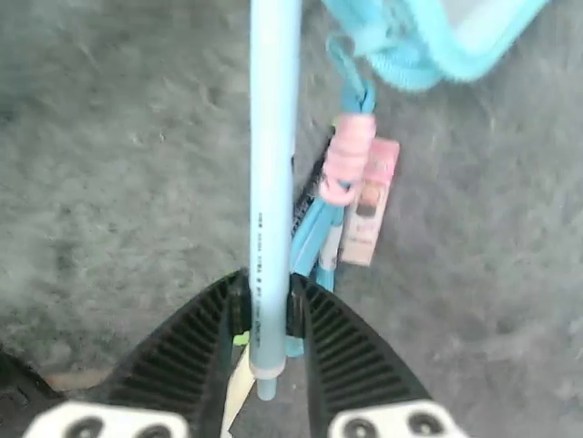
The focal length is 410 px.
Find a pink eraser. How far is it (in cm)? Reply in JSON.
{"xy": [365, 213], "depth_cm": 19.5}
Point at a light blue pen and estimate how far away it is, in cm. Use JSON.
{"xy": [276, 18], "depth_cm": 9.5}
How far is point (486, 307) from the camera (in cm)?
23.0
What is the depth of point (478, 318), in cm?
23.0
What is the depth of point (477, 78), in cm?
20.7
